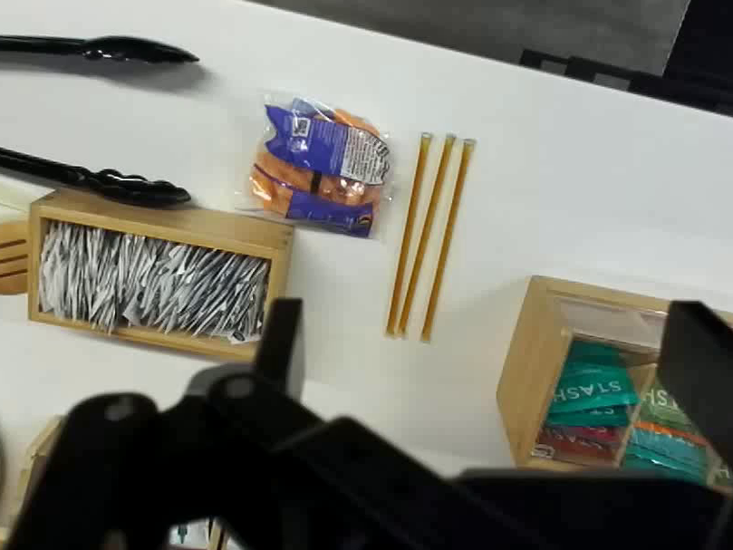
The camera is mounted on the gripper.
What distance separates the surface at x=171, y=53 from the surface at x=728, y=437, in cm? Roughly is fine. Spell it out.
forty-one centimetres
The surface at x=210, y=257 and the surface at x=207, y=548: which is further from the camera?
the surface at x=207, y=548
Roughly how much farther back than the surface at x=728, y=437 is the surface at x=115, y=203, in cm? Roughly is fine. Spell it out.
thirty-four centimetres
How much distance separates the camera from the snack packet @ x=323, y=167, in cm? Roughly is fine. Spell it out.
forty-six centimetres
